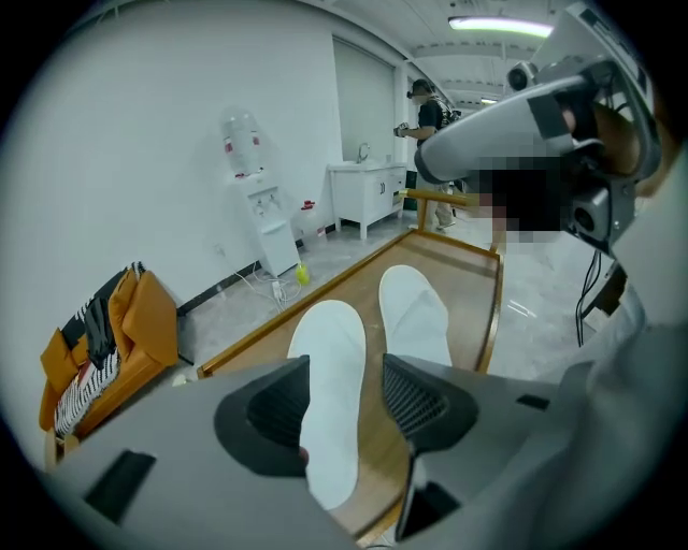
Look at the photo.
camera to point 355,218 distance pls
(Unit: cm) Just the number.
175.6
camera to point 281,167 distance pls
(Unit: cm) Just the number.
121.7
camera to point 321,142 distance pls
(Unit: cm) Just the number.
136.1
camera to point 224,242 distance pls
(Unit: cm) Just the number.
115.3
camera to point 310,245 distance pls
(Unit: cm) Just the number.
166.1
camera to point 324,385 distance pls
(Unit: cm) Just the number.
17.5
